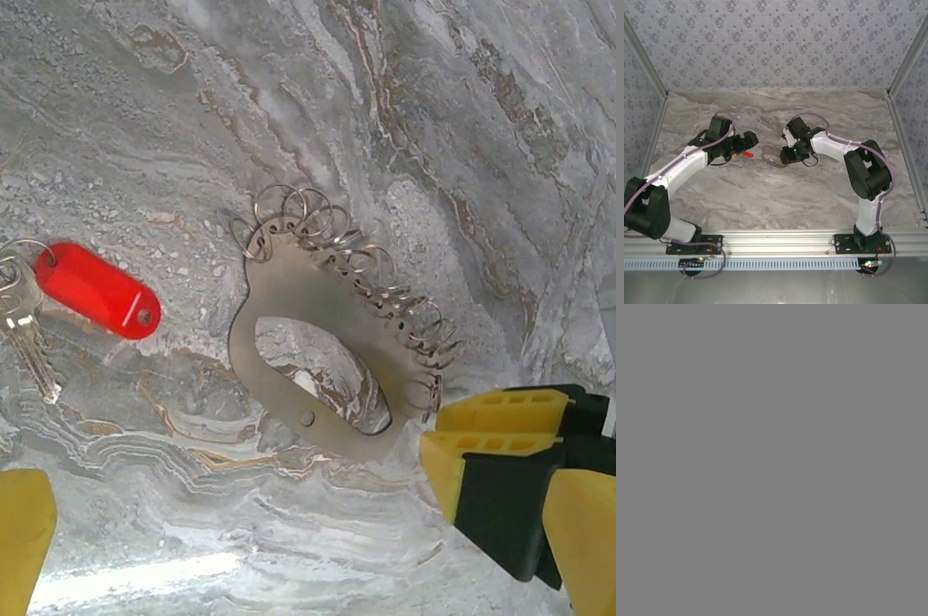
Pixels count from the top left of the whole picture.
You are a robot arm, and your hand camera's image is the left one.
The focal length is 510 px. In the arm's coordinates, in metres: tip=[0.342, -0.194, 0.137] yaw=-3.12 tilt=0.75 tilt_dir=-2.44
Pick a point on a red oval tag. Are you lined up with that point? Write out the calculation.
Red oval tag: pixel (103, 289)
Spot straight below the gripper: (111, 399)
Offset right in the image ≈ -0.004 m
Offset up in the image ≈ 0.042 m
Image right, in the arm's axes = (cos(yaw), sin(yaw)) = (cos(-3.12), sin(-3.12)) = (-1.000, -0.022)
Image up, in the arm's axes = (-sin(yaw), cos(yaw)) = (0.022, -1.000)
Move = offset right × image right + offset up × image up = -0.004 × (-1.000, -0.022) + 0.042 × (0.022, -1.000) = (0.005, -0.042) m
Goal = tip + move = (0.342, -0.194) + (0.005, -0.042) = (0.347, -0.236) m
Distance to move = √(0.005² + (-0.042)²) = 0.042 m
Lined up (within 0.02 m)? 0.042 ≥ 0.02, so no
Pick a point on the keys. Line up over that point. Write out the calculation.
Keys: pixel (9, 315)
Spot straight below the gripper: (111, 399)
Offset right in the image ≈ -0.034 m
Offset up in the image ≈ 0.033 m
Image right, in the arm's axes = (cos(yaw), sin(yaw)) = (cos(-3.12), sin(-3.12)) = (-1.000, -0.022)
Image up, in the arm's axes = (-sin(yaw), cos(yaw)) = (0.022, -1.000)
Move = offset right × image right + offset up × image up = -0.034 × (-1.000, -0.022) + 0.033 × (0.022, -1.000) = (0.035, -0.032) m
Goal = tip + move = (0.342, -0.194) + (0.035, -0.032) = (0.377, -0.226) m
Distance to move = √(0.035² + (-0.032)²) = 0.047 m
Lined up already (within 0.02 m)? 0.047 ≥ 0.02, so no
